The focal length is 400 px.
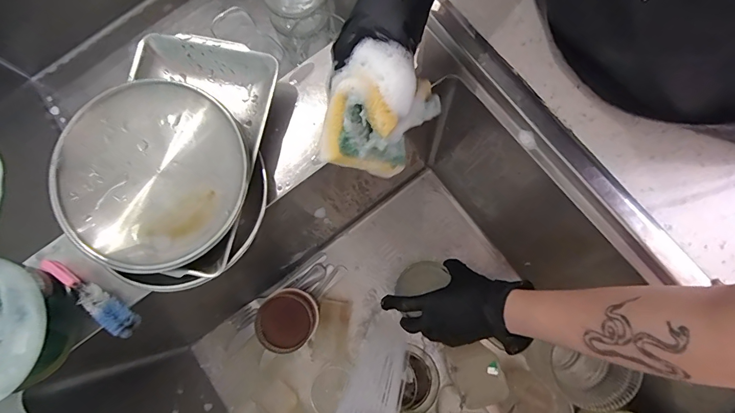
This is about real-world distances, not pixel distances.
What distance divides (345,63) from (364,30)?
0.03 m

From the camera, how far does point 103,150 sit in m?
0.36

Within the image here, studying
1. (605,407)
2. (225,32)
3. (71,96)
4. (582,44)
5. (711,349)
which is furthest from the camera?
(71,96)

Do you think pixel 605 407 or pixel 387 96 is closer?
pixel 387 96

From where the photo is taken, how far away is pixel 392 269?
640 millimetres

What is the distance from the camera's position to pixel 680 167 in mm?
342

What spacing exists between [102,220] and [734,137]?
52.6 centimetres

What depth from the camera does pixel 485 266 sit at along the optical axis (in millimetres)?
617

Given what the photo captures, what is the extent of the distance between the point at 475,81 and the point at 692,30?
171mm

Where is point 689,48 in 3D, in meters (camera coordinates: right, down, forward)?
(0.201, -0.098, 0.247)

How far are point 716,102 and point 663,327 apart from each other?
0.17 m

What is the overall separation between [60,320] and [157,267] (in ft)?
0.36

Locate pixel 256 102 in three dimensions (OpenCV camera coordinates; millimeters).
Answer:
(-104, -98, 372)

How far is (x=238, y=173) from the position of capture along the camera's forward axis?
1.156 feet

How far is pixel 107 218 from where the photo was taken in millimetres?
344

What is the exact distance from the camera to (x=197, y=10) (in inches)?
28.76

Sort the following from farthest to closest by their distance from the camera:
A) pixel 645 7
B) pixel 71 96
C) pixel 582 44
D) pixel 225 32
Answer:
pixel 71 96 → pixel 225 32 → pixel 582 44 → pixel 645 7

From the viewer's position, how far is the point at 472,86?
38.2 centimetres

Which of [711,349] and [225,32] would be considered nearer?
[711,349]

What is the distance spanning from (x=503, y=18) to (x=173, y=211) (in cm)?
35.6

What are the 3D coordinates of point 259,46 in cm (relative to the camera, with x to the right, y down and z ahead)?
(-16.4, -24.4, 60.6)

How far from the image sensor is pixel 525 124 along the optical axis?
36.5cm

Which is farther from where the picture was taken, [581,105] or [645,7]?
[581,105]
